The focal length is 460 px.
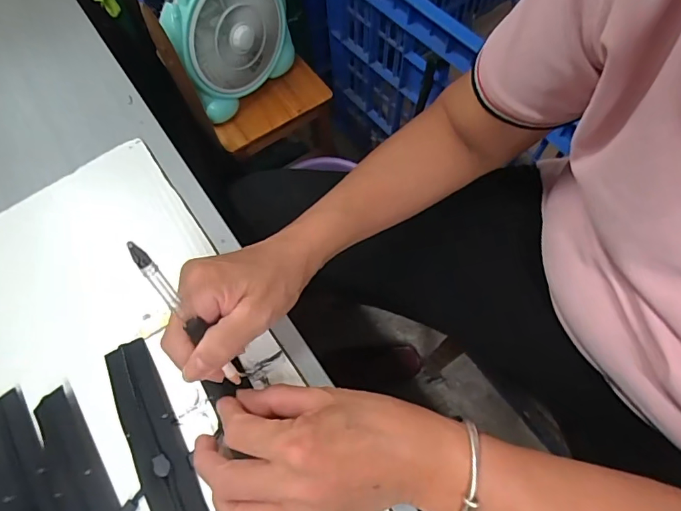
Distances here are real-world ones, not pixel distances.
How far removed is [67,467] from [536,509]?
291mm

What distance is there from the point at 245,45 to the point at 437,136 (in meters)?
0.454

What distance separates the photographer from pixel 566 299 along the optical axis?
40.2cm

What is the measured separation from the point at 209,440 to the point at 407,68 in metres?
0.728

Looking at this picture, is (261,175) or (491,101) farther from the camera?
(261,175)

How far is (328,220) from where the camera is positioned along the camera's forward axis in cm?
34.2

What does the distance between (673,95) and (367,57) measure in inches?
29.02

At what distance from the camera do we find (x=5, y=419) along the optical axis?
0.311m

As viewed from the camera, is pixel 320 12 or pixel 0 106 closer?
pixel 0 106

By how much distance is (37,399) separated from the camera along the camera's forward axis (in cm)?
31.7

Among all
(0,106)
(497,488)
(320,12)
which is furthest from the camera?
(320,12)

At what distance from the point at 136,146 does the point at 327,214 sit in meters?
0.204

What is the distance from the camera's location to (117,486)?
0.967 ft

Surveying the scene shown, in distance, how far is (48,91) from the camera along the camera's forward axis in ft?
1.504

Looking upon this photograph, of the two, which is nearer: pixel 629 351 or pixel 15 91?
pixel 629 351

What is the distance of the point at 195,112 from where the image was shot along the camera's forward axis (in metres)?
0.703

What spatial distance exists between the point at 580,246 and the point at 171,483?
34.0 cm

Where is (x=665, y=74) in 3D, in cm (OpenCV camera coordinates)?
(15.2, -8.6, 22.7)

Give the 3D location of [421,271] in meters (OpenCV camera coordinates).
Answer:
(0.088, 0.017, 0.517)

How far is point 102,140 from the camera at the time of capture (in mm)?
426

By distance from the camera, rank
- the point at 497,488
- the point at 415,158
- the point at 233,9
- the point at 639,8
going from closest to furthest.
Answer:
the point at 639,8
the point at 497,488
the point at 415,158
the point at 233,9

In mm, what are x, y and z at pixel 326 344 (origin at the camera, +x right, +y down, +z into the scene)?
(-34, 198, 1029)

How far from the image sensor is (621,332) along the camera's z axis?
350 mm
